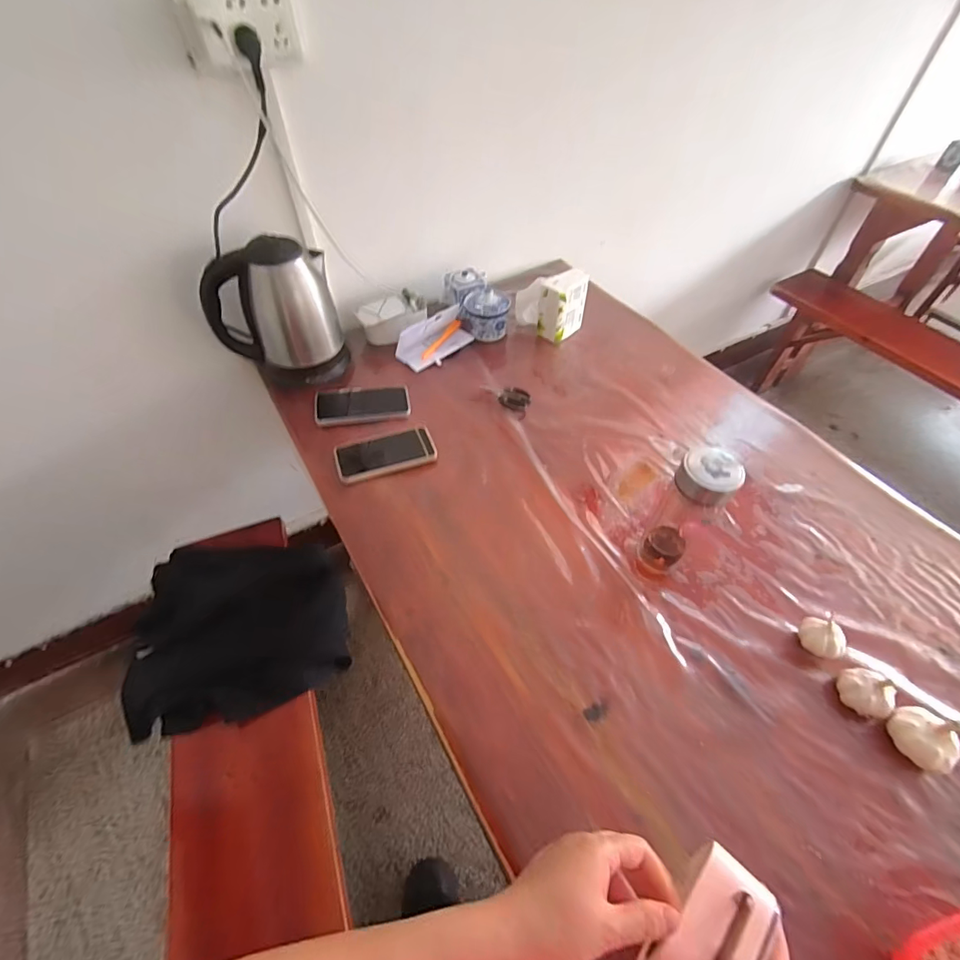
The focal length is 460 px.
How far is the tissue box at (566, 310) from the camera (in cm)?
94.5
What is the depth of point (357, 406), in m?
0.82
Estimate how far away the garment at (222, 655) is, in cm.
85.1
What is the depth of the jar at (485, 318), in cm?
95.5
